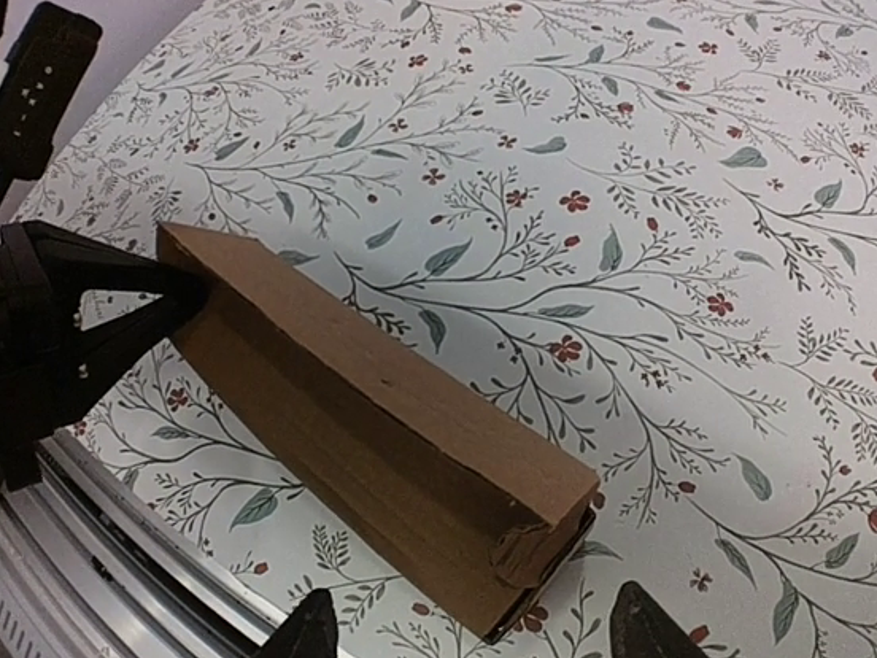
distance, fingertips to the cardboard at pixel (469, 503) (cm): 6.0
